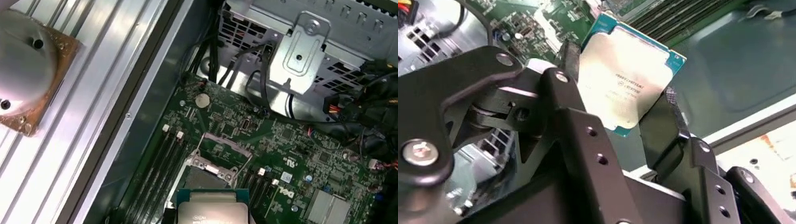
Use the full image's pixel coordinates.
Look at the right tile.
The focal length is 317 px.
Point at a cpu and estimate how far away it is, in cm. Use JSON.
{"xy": [628, 79], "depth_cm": 14.6}
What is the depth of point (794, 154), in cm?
44.3
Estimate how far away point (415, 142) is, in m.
0.064
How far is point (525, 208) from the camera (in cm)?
6.6
